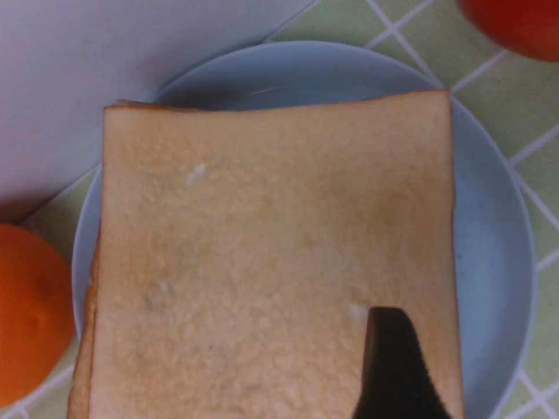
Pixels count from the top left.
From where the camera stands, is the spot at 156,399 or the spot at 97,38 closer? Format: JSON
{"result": "spot at 156,399"}
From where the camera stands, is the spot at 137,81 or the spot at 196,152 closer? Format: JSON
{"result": "spot at 196,152"}
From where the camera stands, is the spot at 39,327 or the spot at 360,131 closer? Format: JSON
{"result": "spot at 360,131"}
